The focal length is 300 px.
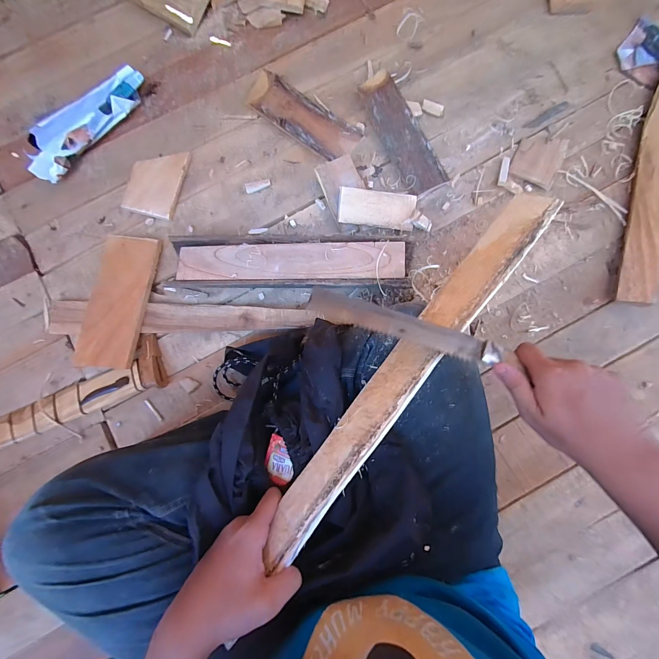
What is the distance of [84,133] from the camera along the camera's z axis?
56.6 cm

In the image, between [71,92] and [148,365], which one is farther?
[71,92]

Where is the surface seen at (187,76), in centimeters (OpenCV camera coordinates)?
(-29.4, -52.3, 62.1)

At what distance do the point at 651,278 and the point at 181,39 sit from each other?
1002 mm

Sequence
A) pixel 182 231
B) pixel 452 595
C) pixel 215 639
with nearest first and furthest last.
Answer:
pixel 215 639
pixel 452 595
pixel 182 231

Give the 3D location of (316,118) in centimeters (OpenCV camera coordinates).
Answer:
(-2.6, -40.9, 58.0)

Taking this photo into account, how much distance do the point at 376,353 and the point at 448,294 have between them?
10.9 centimetres

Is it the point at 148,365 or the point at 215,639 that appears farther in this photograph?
the point at 148,365

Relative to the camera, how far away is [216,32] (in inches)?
24.85

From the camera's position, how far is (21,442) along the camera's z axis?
0.533 m

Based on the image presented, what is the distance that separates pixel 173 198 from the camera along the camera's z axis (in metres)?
0.573

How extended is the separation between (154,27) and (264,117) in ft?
1.035

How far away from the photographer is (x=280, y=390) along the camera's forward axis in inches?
16.63

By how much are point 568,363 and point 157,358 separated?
0.588 m

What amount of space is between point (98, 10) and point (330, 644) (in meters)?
1.144

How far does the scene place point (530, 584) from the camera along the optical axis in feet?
1.613

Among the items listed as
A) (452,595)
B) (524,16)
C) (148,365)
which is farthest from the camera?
(524,16)

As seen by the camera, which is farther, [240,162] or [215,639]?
[240,162]

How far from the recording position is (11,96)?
2.008 ft

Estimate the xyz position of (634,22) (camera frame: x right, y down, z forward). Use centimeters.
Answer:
(62.9, -63.4, 62.0)

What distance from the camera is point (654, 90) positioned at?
23.03 inches

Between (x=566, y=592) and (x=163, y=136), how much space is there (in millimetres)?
1093

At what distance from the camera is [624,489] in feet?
0.775
